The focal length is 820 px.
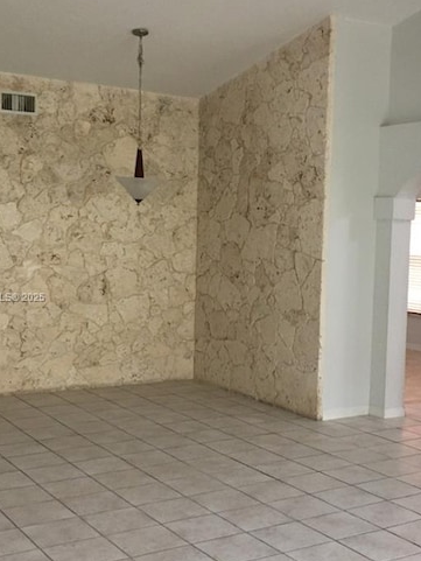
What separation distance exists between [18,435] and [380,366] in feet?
9.81

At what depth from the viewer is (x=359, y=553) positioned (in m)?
4.04

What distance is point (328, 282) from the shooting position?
6615mm

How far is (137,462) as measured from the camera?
18.3ft

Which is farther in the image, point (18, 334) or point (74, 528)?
point (18, 334)

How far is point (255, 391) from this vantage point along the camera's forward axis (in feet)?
24.6

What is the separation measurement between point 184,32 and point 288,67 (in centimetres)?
92

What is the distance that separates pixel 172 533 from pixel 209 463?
1.28 metres

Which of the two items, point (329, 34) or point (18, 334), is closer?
point (329, 34)

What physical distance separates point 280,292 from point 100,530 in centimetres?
320

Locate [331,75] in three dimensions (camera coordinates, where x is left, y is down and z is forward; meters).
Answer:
(-0.96, -1.63, 6.46)

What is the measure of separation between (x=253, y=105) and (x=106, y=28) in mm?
1553

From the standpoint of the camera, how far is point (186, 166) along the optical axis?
8313 mm

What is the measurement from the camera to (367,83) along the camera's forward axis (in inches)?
263

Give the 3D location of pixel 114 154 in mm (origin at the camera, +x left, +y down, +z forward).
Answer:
(907, -1200, 7897)

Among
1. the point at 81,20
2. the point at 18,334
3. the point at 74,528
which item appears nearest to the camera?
the point at 74,528

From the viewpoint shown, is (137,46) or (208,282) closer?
(137,46)

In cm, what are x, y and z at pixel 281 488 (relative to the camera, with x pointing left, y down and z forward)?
(-44, 129, 504)

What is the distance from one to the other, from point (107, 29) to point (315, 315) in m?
2.79

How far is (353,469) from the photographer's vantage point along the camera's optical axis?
543cm

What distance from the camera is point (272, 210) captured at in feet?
23.4

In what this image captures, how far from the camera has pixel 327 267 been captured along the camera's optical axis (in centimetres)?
660

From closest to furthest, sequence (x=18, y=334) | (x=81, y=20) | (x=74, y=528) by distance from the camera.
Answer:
1. (x=74, y=528)
2. (x=81, y=20)
3. (x=18, y=334)
